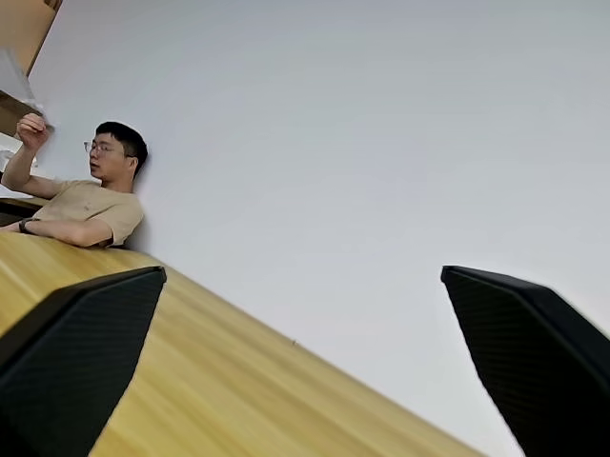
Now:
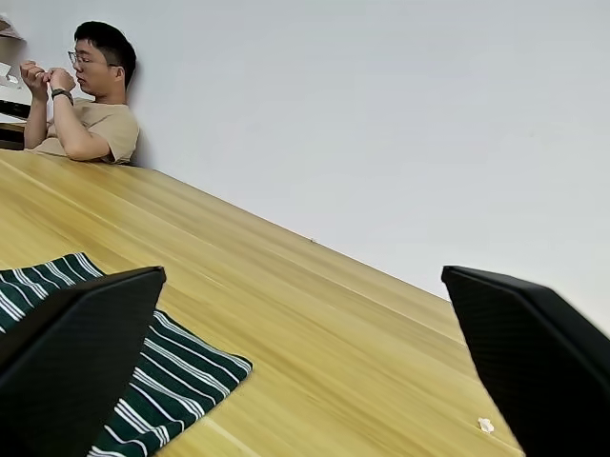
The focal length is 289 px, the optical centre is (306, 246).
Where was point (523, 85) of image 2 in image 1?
[503, 223]
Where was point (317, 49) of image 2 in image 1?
[312, 170]
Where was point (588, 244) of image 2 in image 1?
hidden
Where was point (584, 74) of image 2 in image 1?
[563, 219]
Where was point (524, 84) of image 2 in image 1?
[504, 223]
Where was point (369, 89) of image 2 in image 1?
[357, 209]
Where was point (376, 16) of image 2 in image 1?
[365, 151]
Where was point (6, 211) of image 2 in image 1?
out of view
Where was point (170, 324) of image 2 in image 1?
out of view
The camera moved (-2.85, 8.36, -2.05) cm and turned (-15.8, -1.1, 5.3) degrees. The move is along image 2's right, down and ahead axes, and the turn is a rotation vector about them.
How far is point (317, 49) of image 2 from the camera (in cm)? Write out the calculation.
Same point in image 1: (312, 170)
Lens distortion: small
With the camera's turn undone = (312, 170) rotated by (15.8, 1.1, -5.3) degrees = (307, 75)
Parallax in y = 75 - 49 = 26 px
Pixels from centre = 75 - 246 = -171 px
Depth = (focal length · move down - pixels from centre · move ahead) / parallax = (289 · 8.36 - (-171) · (-2.05)) / 26 = (2416.04 - 350.55) / 26 = 2065.49 / 26 = 79.4 cm
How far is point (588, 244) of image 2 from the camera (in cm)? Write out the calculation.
Same point in image 1: hidden, so can't triangulate
Depth by eye ≈ 60.8 cm
